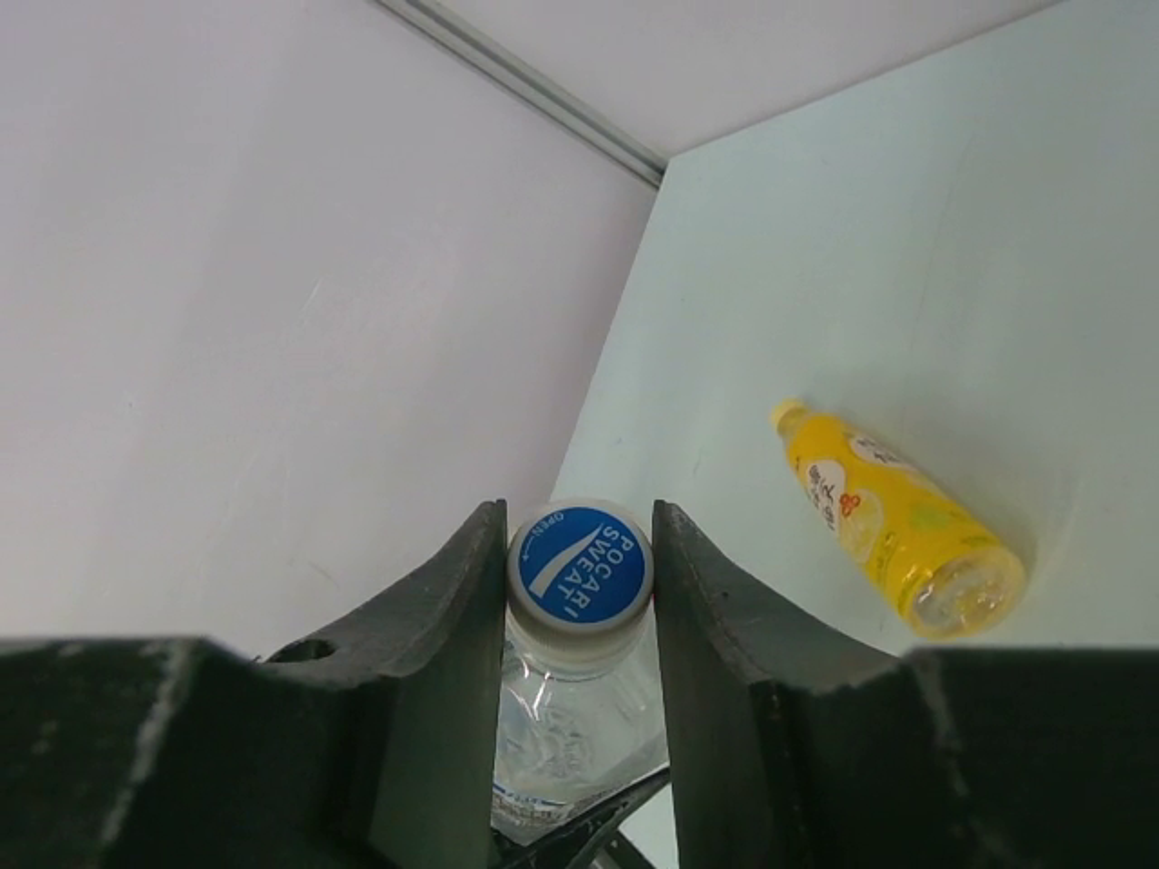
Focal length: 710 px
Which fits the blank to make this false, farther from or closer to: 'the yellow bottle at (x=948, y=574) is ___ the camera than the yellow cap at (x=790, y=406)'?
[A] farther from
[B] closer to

A

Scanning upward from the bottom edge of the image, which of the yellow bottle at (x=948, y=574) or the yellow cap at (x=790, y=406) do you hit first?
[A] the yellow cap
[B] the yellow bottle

B

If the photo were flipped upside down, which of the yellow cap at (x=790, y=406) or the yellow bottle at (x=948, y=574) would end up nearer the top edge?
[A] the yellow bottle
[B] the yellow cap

A

